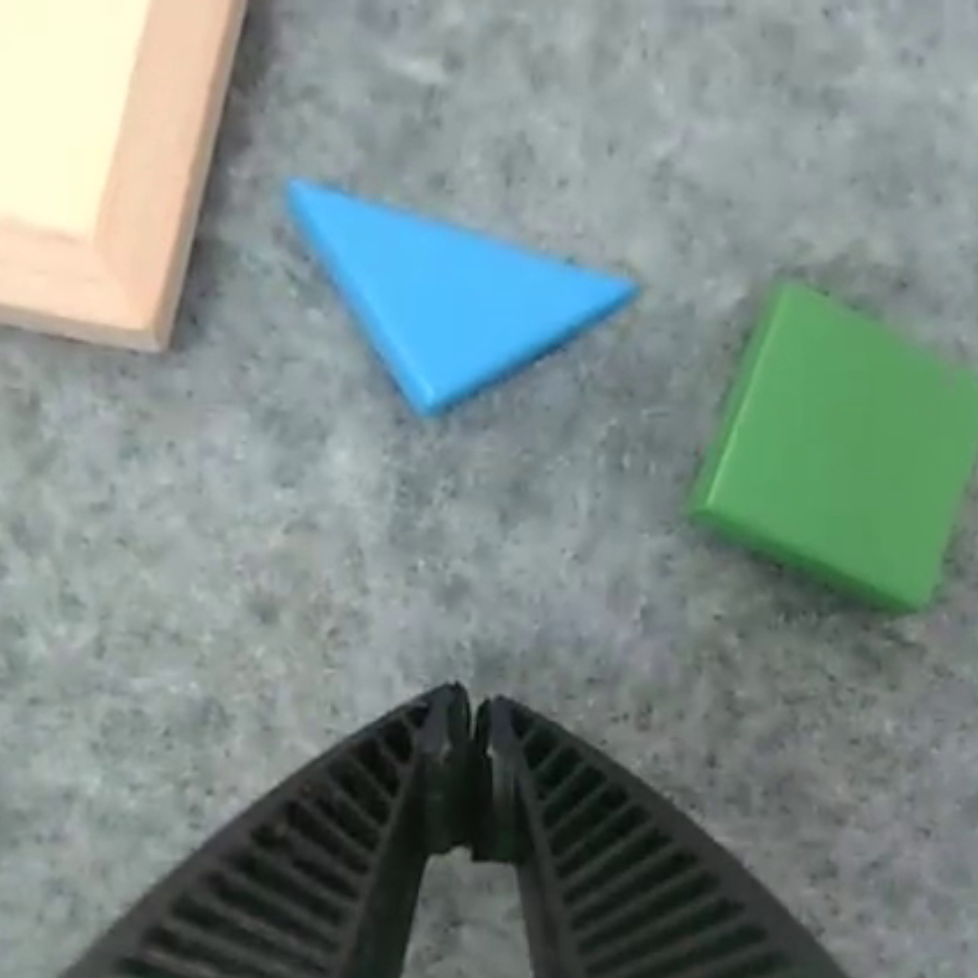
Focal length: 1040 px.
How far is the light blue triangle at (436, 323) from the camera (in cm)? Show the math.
Real size ≈ 2.5 cm
Endpoints: (412, 405), (464, 230)
Apparent size = √((464 − 412)² + (405 − 230)²) = 183 px
Depth = focal length × real size ÷ apparent size = 1040 × 2.5 ÷ 183 = 14.2 cm
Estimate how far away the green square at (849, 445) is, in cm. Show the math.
Real size ≈ 3.7 cm
Endpoints: (795, 568), (899, 333)
Apparent size = √((899 − 795)² + (568 − 333)²) = 257 px
Depth = focal length × real size ÷ apparent size = 1040 × 3.7 ÷ 257 = 15.0 cm
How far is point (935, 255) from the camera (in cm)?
16.2
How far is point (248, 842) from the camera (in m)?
0.098
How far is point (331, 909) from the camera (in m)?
0.092
